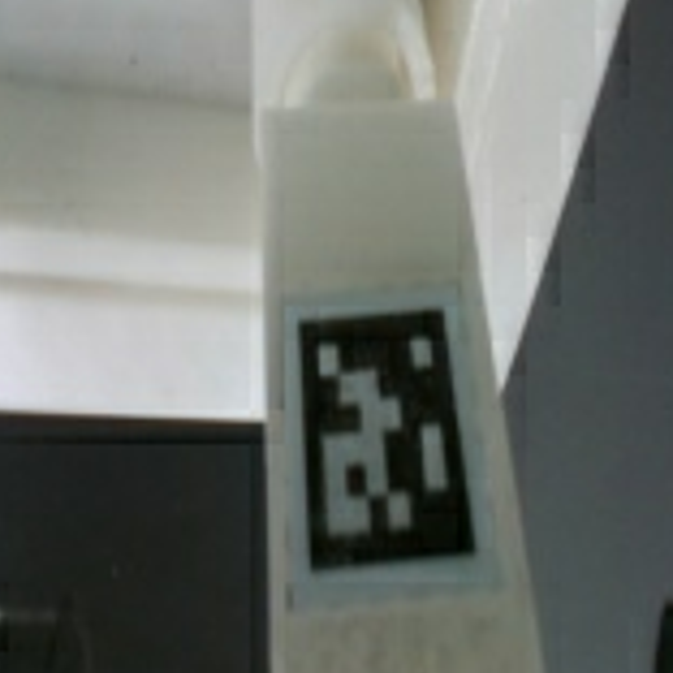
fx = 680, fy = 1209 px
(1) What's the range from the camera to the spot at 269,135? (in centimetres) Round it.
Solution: 10 cm
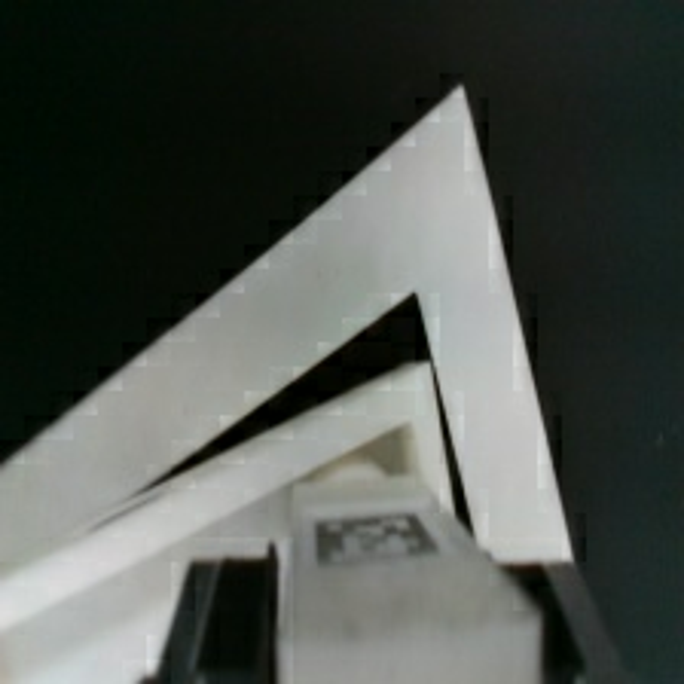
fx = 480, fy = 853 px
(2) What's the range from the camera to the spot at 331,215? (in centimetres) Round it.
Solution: 12 cm
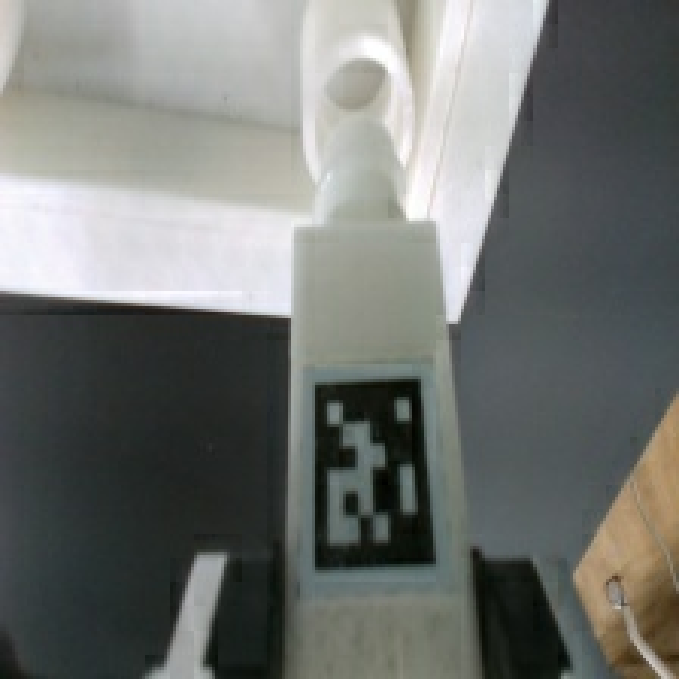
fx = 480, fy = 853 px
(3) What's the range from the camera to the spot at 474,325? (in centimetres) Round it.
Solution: 22 cm
